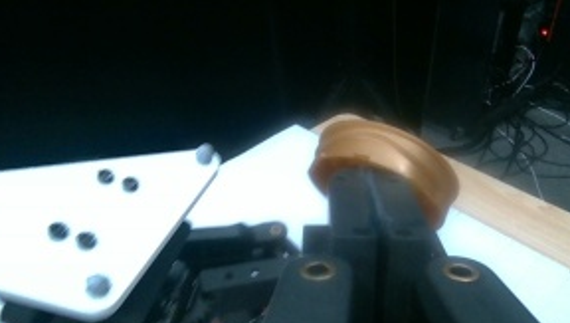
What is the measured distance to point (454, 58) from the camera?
146.7 centimetres

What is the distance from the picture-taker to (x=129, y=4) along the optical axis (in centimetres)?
85.6

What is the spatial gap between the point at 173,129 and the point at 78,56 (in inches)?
9.80

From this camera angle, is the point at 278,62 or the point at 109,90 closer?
the point at 109,90

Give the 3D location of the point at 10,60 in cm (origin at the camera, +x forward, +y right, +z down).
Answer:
(75.2, -43.8, -16.1)

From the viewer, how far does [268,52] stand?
1.134 meters

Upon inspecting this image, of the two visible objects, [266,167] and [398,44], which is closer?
[266,167]

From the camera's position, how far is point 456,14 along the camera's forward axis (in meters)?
1.385

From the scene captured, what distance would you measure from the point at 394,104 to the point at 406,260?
5.001 ft

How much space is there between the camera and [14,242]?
0.099 metres

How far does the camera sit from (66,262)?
0.099 meters

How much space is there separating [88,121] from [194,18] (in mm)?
308

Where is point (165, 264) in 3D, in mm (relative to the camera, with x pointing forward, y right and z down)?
(129, -35, 30)

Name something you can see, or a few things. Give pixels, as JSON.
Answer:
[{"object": "brown cap", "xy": [406, 161]}]

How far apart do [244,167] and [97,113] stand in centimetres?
45.6

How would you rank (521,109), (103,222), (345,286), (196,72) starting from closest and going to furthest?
(345,286) → (103,222) → (196,72) → (521,109)

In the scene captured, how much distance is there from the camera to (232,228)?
0.564 feet

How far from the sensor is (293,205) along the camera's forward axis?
487 millimetres
